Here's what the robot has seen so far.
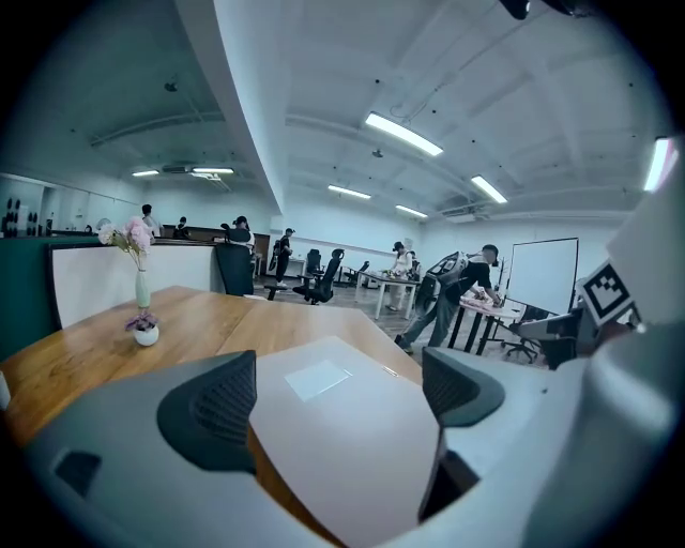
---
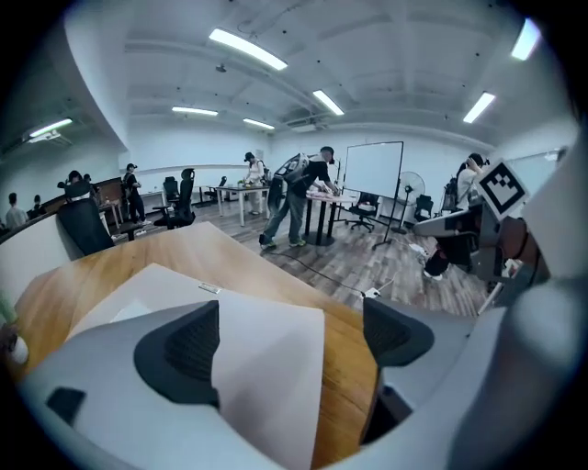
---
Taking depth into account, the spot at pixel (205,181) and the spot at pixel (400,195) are 618 centimeters apart.
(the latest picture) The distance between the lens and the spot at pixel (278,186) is 153 centimeters.
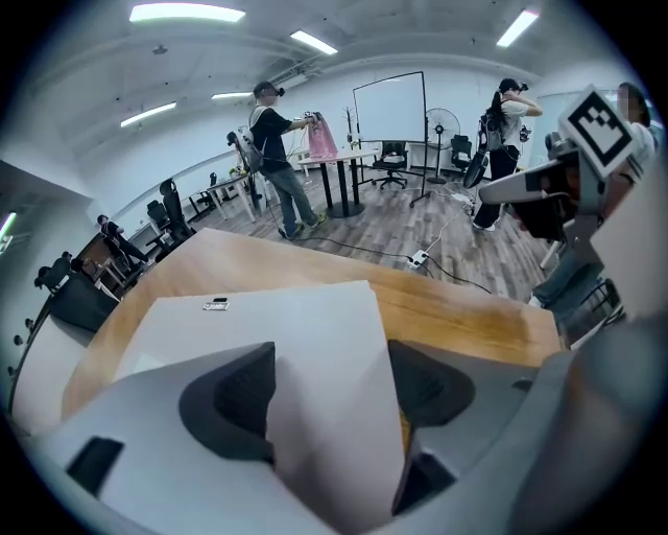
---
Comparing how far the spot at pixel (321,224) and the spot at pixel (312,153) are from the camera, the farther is the spot at pixel (321,224).
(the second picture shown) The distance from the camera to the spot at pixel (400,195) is 314 centimeters.
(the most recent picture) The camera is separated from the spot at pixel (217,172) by 380 centimeters.
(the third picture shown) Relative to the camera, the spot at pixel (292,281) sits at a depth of 24 centimeters.
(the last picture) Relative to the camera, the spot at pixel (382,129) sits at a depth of 178 centimeters.
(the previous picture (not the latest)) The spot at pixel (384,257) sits 181 centimeters from the camera.
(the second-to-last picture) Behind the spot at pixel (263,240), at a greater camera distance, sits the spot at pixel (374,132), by 148 centimeters.
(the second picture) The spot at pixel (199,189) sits 408 centimeters from the camera.
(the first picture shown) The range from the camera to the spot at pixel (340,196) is 495 centimeters.
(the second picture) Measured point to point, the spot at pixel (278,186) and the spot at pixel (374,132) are 419 centimeters apart.
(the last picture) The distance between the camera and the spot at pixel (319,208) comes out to 233 centimeters.
